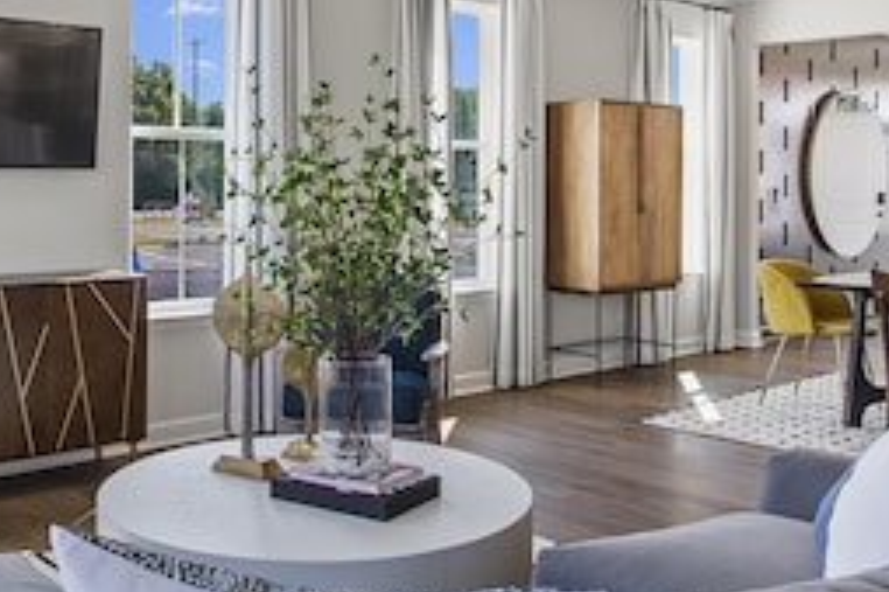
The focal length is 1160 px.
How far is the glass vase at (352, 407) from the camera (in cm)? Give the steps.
Edge pixels: (356, 355), (356, 474)
Actual span ≈ 27.4 cm
Apparent span = 474 - 355 = 119 px
Distance from the camera = focal length * actual span / apparent span = 1160 * 27.4 / 119 = 267.1 cm
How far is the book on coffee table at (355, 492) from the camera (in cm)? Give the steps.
Edge pixels: (270, 494), (440, 487)
Actual span ≈ 38.0 cm
Apparent span = sqrt((440 - 270)^2 + (494 - 487)^2) = 170 px
Distance from the camera = focal length * actual span / apparent span = 1160 * 38.0 / 170 = 259.3 cm
